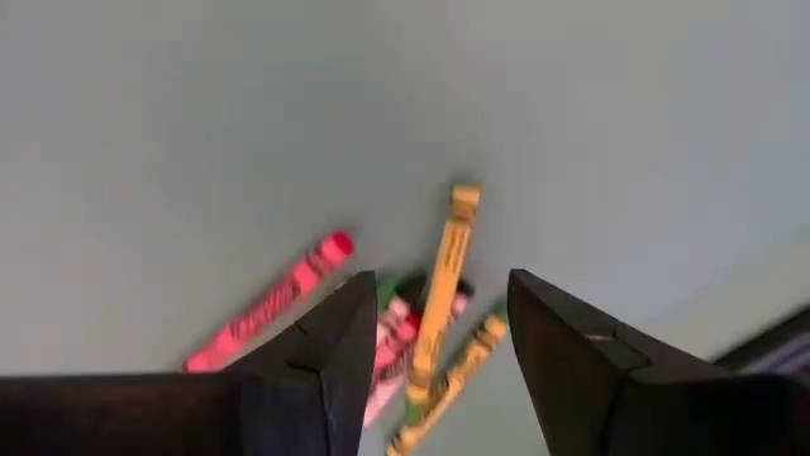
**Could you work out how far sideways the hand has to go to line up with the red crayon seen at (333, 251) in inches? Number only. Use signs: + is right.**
-1.3

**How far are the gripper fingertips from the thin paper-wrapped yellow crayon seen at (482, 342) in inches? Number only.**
2.0

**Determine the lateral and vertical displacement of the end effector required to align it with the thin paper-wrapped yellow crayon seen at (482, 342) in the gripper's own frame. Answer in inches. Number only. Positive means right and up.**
[0.7, -1.4]

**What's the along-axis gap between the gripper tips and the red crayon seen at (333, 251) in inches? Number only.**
0.9

